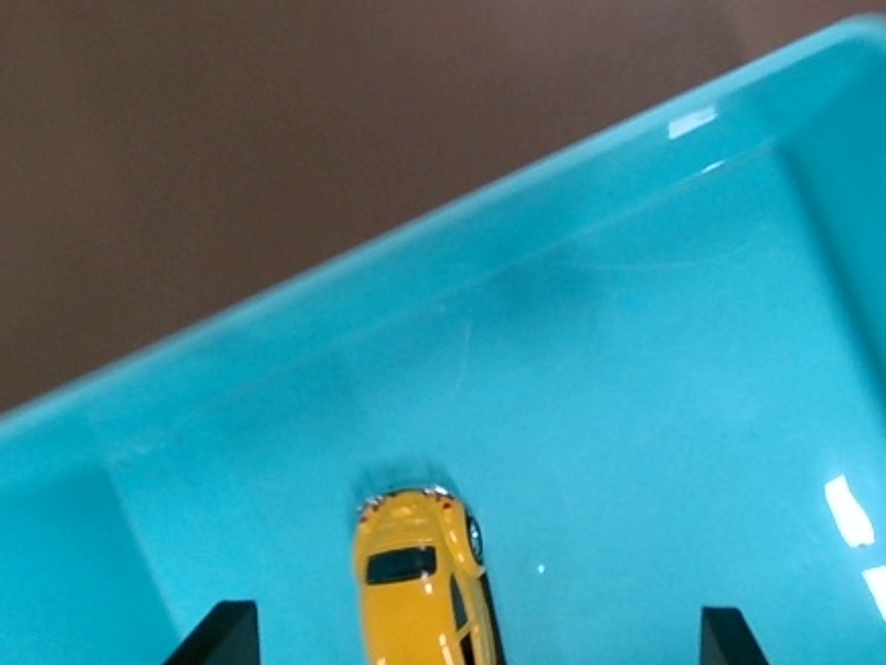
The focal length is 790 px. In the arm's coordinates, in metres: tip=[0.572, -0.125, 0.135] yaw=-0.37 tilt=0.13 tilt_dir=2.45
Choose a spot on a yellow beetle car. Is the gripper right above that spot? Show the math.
Yellow beetle car: at (436, 653)
Where the gripper would land: (549, 475)
Offset right in the image ≈ -0.038 m
Offset up in the image ≈ -0.055 m
Image right, in the arm's axes = (cos(yaw), sin(yaw)) = (cos(-0.37), sin(-0.37)) = (0.932, -0.362)
Image up, in the arm's axes = (-sin(yaw), cos(yaw)) = (0.362, 0.932)
Move = offset right * image right + offset up * image up = -0.038 * (0.932, -0.362) + (-0.055) * (0.362, 0.932) = (-0.055, -0.038) m
New position = tip + move = (0.572, -0.125) + (-0.055, -0.038) = (0.517, -0.163) m
Length of the move = sqrt((-0.055)^2 + (-0.038)^2) = 0.067 m
Lined up (within 0.02 m)? 0.067 >= 0.02, so no
